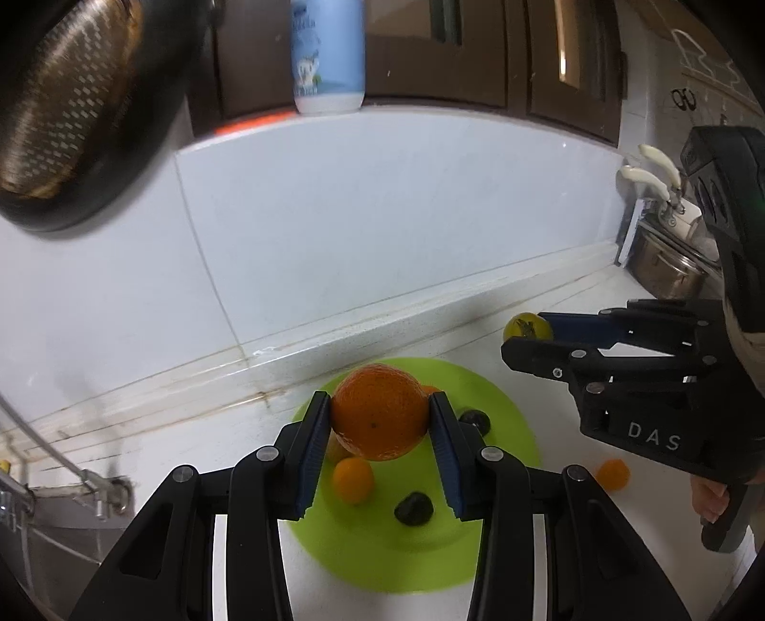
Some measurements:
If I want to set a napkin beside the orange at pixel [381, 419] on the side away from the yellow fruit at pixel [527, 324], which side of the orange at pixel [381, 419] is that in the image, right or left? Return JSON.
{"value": "left"}
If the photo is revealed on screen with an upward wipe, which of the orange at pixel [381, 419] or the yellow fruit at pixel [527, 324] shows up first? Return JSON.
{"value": "the orange"}
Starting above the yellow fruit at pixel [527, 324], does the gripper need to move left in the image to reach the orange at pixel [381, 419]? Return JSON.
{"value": "yes"}
